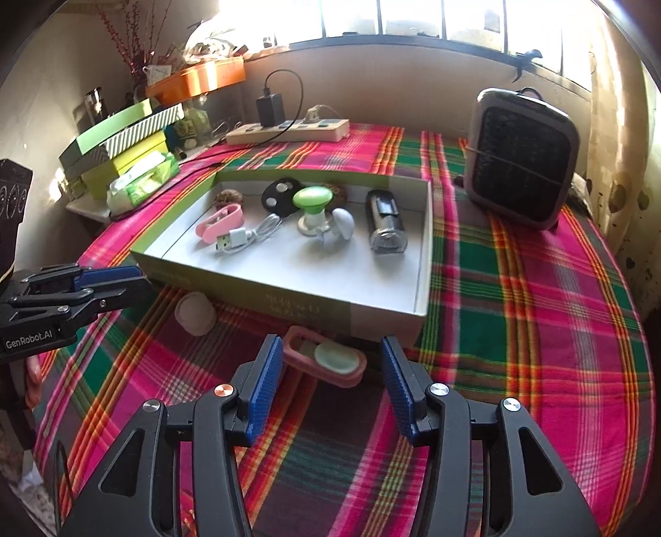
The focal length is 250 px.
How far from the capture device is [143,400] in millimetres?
125

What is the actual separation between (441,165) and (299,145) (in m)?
0.234

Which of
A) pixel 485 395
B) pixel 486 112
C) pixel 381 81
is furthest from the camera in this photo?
pixel 381 81

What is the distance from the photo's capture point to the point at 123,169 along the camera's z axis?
0.352 m

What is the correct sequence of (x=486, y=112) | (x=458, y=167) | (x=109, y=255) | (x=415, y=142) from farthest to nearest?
(x=415, y=142), (x=458, y=167), (x=109, y=255), (x=486, y=112)

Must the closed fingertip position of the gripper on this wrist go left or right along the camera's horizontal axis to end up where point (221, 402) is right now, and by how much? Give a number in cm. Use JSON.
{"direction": "left", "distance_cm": 3.5}

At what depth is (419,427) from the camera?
64mm

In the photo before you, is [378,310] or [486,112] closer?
[378,310]

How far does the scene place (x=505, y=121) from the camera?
155mm

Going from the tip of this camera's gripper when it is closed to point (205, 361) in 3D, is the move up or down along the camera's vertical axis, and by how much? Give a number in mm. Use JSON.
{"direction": "down", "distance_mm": 19}

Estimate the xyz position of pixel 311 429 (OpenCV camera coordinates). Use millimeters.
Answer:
(-9, 80, 116)

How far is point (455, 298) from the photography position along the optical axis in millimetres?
162

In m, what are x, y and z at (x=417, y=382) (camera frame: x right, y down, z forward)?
(0.031, 0.037, 0.080)

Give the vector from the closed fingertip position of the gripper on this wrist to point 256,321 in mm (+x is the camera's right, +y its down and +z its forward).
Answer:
(-49, -7, 35)

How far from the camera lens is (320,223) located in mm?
217

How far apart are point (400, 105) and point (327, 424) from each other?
0.596 metres

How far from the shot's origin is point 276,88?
1.701 ft

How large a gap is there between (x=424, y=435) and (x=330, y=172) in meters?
0.225

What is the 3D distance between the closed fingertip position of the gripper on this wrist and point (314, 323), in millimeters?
24

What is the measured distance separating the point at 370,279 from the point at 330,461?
0.121 meters

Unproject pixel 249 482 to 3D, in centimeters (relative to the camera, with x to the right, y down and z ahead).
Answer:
(-4.1, 10.6, 9.5)

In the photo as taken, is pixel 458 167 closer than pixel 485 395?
No

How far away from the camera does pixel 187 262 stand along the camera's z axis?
0.210 meters

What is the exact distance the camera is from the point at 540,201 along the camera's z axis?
17.3 centimetres

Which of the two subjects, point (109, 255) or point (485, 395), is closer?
point (485, 395)

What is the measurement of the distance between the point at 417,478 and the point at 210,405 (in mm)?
104

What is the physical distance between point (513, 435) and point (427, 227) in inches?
6.07
